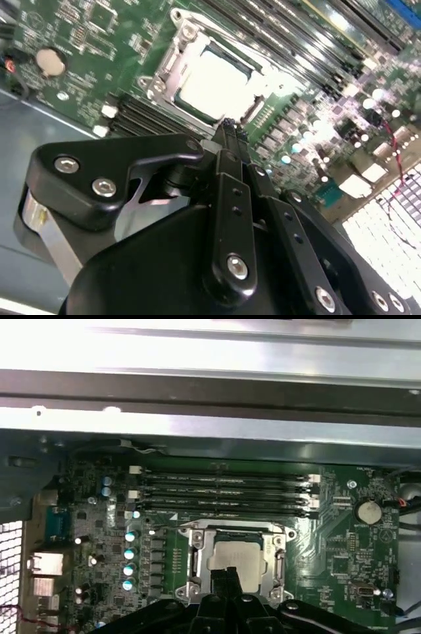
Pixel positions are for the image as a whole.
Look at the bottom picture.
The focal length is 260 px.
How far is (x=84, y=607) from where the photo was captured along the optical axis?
22.5cm

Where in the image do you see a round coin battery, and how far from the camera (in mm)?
(369, 511), 223 mm

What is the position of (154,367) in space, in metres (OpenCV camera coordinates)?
(-0.054, -0.110, 0.255)

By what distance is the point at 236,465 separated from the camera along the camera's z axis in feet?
0.748

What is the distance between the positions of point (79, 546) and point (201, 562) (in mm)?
107

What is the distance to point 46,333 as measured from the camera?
0.825 feet

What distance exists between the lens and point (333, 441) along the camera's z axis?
0.265 feet

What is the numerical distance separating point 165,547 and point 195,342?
19.8cm

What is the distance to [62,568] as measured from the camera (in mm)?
200

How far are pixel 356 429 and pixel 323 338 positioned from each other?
0.739ft

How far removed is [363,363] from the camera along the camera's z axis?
256 millimetres

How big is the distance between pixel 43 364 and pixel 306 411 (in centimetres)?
27.3

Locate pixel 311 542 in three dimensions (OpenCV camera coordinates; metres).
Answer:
(0.089, 0.056, 0.228)

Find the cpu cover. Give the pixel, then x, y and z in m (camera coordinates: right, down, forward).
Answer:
(198, 550), at (-0.009, 0.061, 0.224)

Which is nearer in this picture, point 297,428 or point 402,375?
point 297,428

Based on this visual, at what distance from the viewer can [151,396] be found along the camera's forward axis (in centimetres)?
8.0

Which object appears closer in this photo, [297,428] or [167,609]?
[297,428]

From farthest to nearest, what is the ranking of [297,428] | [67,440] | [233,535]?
1. [233,535]
2. [67,440]
3. [297,428]

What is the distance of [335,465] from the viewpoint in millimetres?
225
